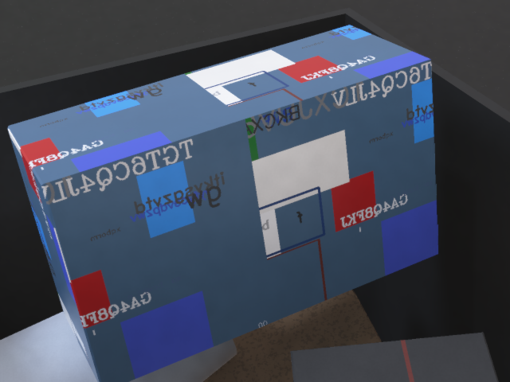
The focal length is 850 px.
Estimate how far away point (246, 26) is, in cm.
325.9
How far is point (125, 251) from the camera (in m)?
0.321
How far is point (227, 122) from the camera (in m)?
0.320
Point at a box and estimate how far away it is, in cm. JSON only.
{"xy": [232, 195], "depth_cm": 33.2}
